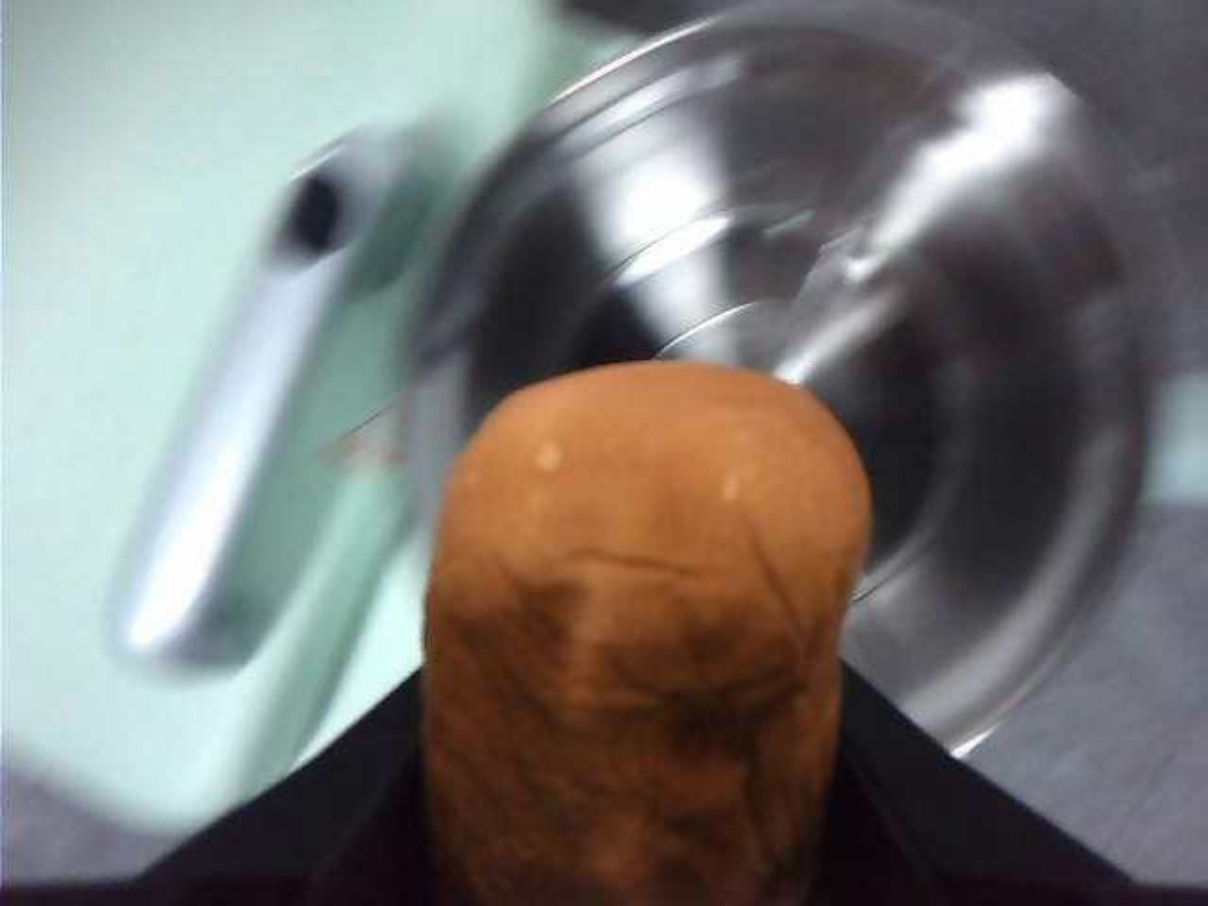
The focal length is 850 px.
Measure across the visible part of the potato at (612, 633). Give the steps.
Actual size ≈ 4.1 cm
Endpoints: (425, 633), (838, 633)
Apparent size = 838 - 425 = 413 px
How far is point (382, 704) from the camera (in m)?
0.10
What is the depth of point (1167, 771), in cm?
29.3
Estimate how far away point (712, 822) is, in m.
0.07
